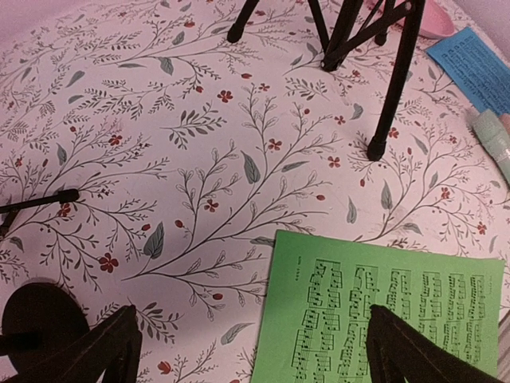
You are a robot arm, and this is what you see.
Relative to my fingers, the green page near <351, 275> is on my right.
Getting the fingertips onto the floral cloth near <200, 159> requires moving 5.1 cm left, 0.1 cm up and 18.0 cm forward.
For the fingertips to be even with the green page near <351, 275>, the arm must advance 10.7 cm.
